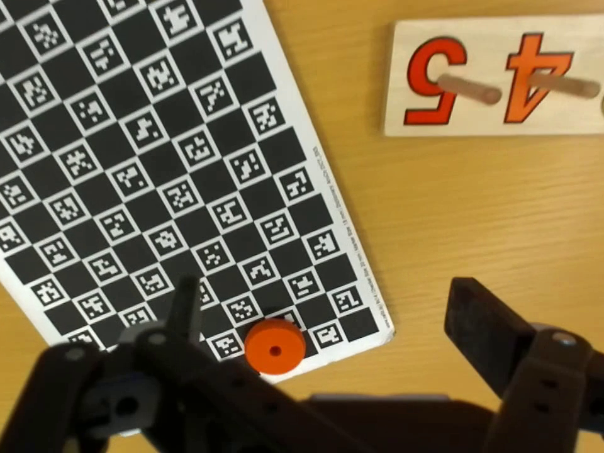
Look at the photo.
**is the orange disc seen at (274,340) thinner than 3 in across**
Yes

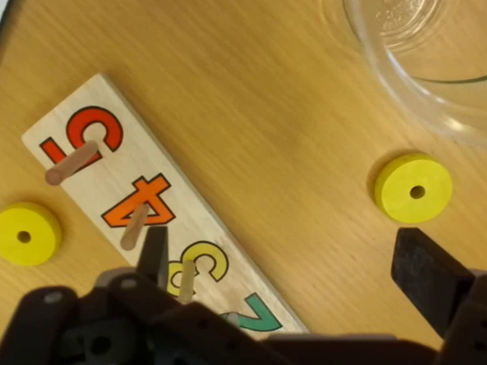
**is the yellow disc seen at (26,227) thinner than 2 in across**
Yes

